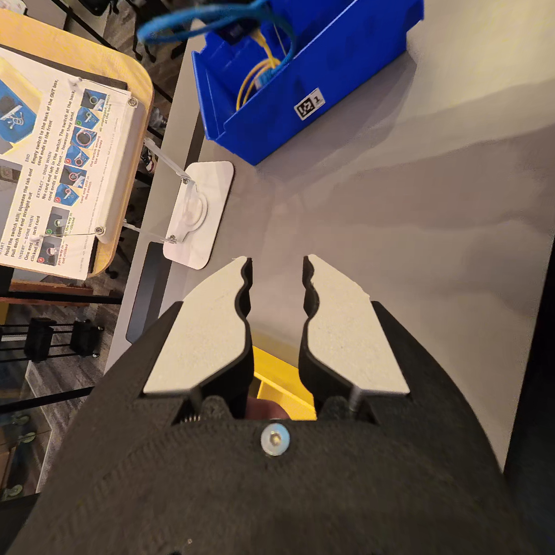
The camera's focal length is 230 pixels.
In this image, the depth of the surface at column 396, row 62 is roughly 0.312 m.
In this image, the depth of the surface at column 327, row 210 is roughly 0.336 m.
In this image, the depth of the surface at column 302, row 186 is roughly 0.366 m.
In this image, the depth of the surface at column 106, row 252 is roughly 0.345 m.
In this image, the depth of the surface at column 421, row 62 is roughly 0.294 m.
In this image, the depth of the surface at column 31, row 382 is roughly 2.996 m.
